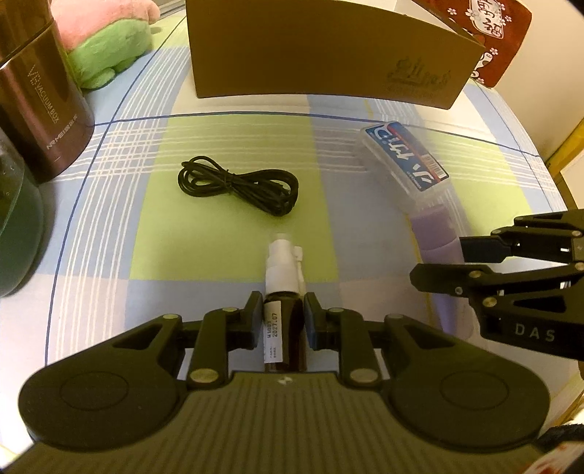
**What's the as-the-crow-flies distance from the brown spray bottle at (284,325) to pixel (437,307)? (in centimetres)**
Just about 10.5 cm.

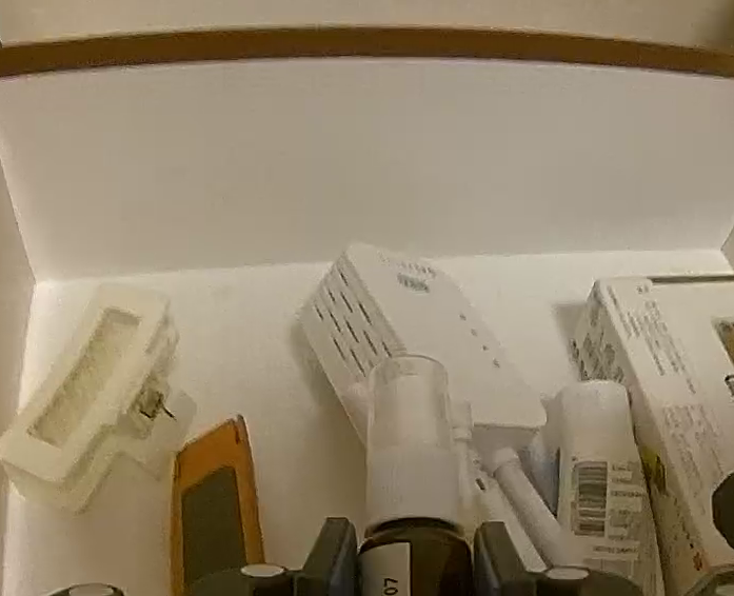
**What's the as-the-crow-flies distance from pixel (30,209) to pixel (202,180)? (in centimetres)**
Just about 7.2 cm.

